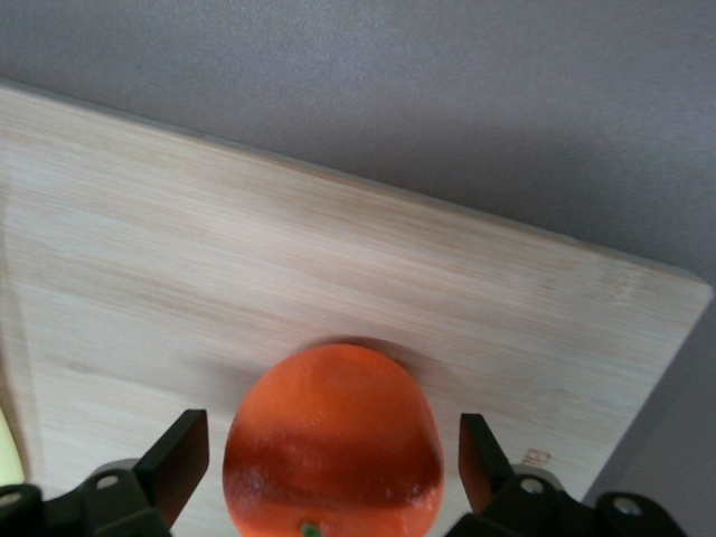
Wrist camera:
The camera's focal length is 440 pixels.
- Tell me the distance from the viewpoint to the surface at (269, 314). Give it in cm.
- 16.6 centimetres from the camera.
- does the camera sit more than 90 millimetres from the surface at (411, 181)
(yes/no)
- Yes
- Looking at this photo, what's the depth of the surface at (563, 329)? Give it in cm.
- The camera is 15.6 centimetres from the surface at (563, 329).
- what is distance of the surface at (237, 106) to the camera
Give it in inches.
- 6.0 inches, roughly.
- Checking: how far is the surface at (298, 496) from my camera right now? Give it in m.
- 0.123 metres, roughly.
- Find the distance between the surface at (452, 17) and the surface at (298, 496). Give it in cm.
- Roughly 15.3 centimetres in a straight line.
